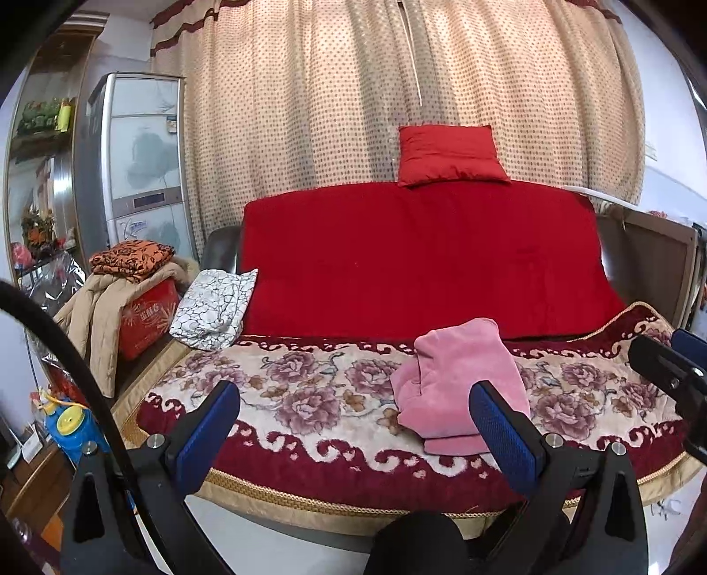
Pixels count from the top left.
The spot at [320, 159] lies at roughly 1.050 metres from the camera.
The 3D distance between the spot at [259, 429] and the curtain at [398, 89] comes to 1.308 metres.
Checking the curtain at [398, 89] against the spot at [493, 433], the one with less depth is the spot at [493, 433].
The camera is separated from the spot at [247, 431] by 0.460 metres.
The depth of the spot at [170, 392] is 0.574 metres.
